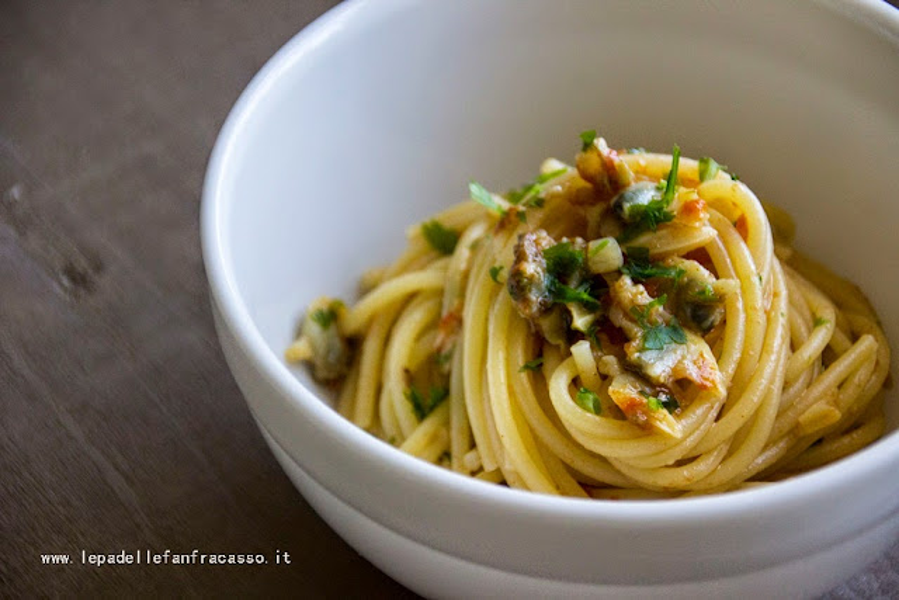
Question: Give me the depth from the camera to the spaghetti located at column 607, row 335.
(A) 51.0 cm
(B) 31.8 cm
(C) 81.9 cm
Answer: (B)

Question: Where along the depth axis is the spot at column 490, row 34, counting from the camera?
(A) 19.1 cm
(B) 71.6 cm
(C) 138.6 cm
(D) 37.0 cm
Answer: (D)

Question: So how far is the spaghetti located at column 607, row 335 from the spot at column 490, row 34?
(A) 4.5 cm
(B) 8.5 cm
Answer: (B)

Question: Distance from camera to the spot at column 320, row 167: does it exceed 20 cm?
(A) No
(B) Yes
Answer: (B)

